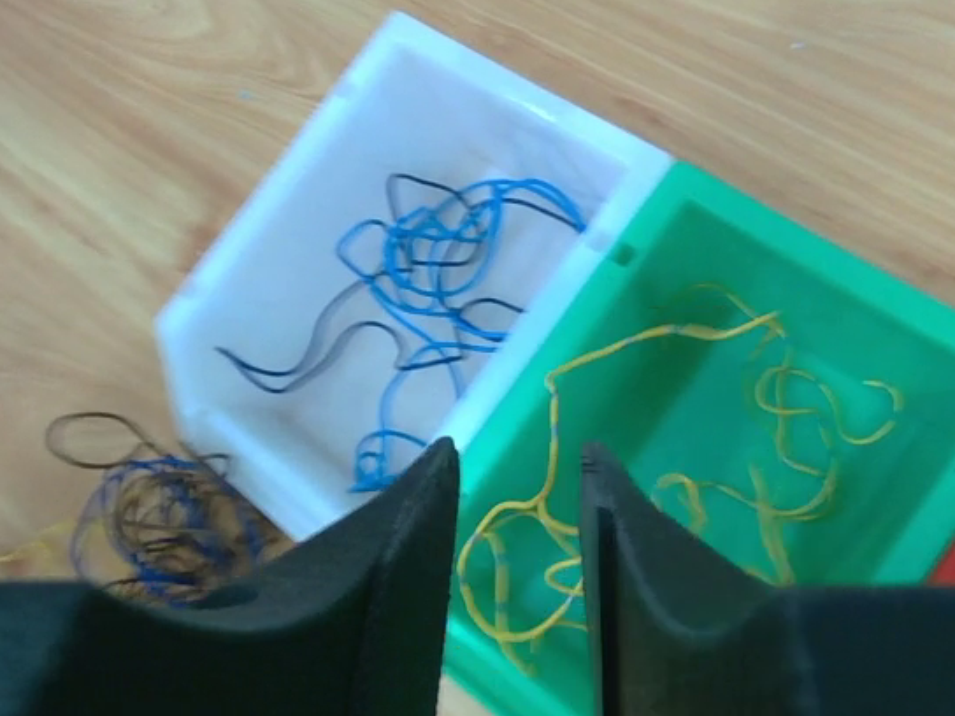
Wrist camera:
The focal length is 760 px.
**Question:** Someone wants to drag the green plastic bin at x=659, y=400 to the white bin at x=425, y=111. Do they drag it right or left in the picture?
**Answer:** left

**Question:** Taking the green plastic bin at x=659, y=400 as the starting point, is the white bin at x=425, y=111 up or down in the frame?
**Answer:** up

